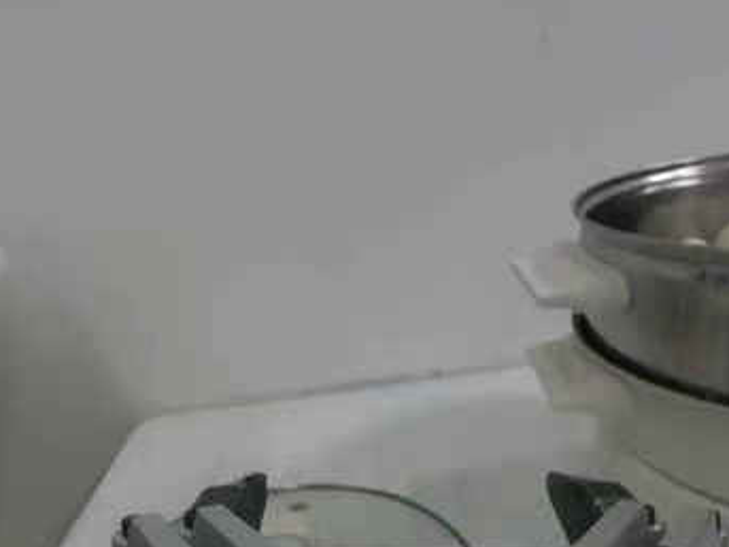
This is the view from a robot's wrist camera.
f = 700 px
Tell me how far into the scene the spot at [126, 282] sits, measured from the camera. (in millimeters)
711 millimeters
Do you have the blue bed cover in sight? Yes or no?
No
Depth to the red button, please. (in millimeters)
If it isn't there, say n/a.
n/a
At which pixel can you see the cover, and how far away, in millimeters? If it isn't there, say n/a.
[326, 509], 528 millimeters
